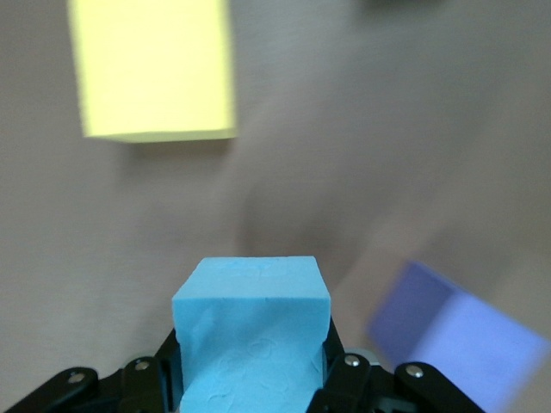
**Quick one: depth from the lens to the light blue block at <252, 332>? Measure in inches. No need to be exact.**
roughly 5 in

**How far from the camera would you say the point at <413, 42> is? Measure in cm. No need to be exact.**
roughly 21 cm

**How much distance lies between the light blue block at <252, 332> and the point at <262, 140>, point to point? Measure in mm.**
roughly 124 mm

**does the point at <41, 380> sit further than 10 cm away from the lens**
yes

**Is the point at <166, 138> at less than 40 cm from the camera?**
yes

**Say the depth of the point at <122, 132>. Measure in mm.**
roughly 145 mm

